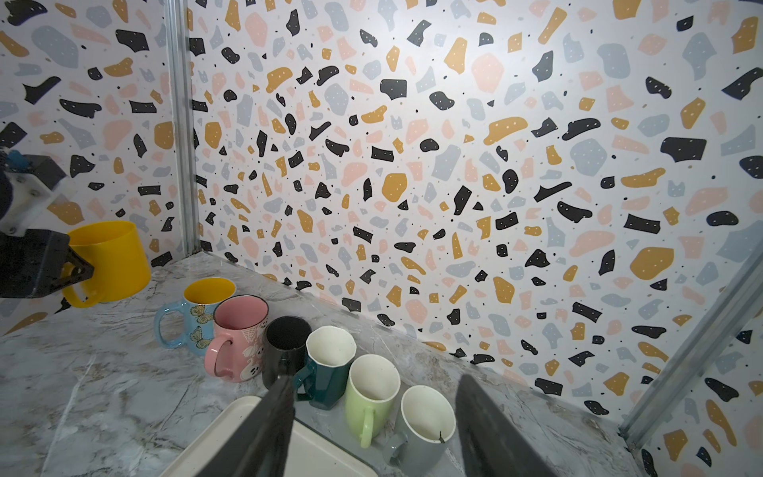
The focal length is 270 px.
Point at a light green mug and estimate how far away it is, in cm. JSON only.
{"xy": [372, 390], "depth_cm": 46.1}
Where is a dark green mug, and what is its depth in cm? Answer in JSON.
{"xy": [332, 348], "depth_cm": 47.9}
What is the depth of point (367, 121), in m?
0.583
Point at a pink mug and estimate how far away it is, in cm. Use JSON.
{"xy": [234, 351], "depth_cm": 44.0}
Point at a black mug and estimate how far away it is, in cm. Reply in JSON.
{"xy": [287, 332], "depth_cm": 50.9}
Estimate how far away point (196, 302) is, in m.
0.511
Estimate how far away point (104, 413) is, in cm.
39.3
